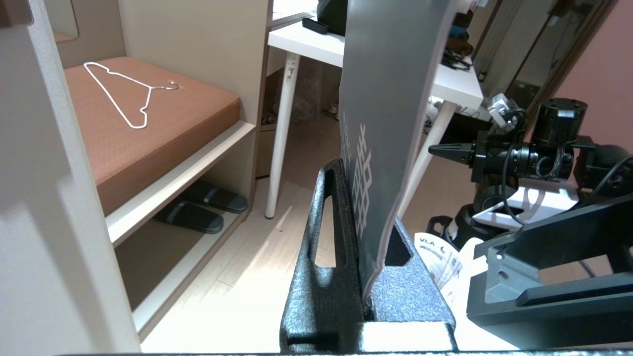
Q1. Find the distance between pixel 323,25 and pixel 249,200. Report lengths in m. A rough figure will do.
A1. 0.68m.

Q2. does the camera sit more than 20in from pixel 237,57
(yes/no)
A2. Yes.

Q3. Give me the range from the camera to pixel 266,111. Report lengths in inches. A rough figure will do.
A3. 56in.

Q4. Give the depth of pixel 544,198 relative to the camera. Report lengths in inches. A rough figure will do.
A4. 20in.

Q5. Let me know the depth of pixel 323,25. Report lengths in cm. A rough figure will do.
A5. 99cm.

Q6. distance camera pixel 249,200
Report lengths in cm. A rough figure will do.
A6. 128cm.

